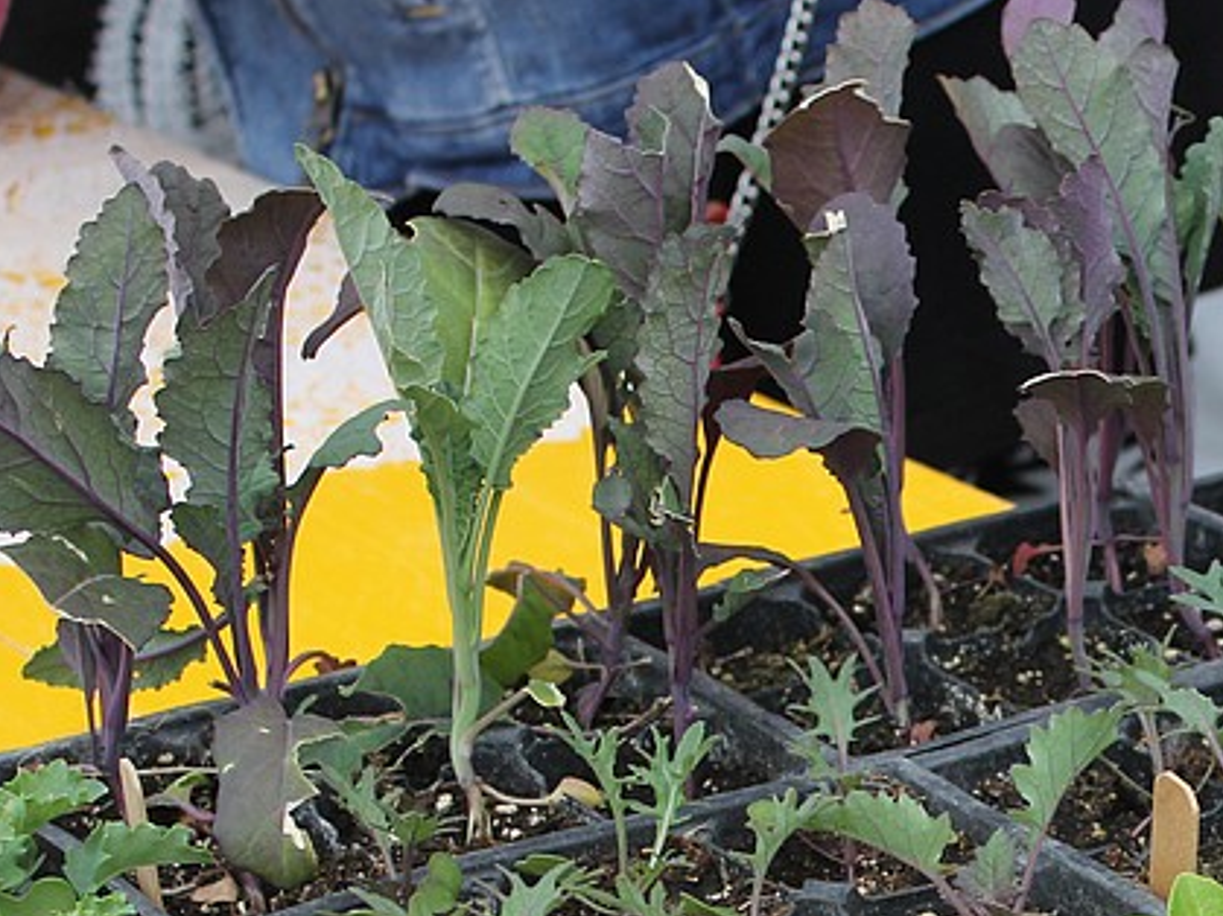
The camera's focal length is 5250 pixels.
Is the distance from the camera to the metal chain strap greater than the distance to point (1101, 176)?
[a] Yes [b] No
a
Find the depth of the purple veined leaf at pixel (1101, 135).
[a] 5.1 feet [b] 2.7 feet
a
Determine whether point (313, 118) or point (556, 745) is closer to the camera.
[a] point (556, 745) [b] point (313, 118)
a
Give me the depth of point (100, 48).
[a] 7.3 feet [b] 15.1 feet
a
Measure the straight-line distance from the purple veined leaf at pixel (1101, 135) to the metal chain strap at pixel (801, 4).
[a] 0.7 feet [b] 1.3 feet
b
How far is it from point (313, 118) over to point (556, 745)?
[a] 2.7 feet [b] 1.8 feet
b
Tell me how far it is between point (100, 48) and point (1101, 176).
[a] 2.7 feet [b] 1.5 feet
a
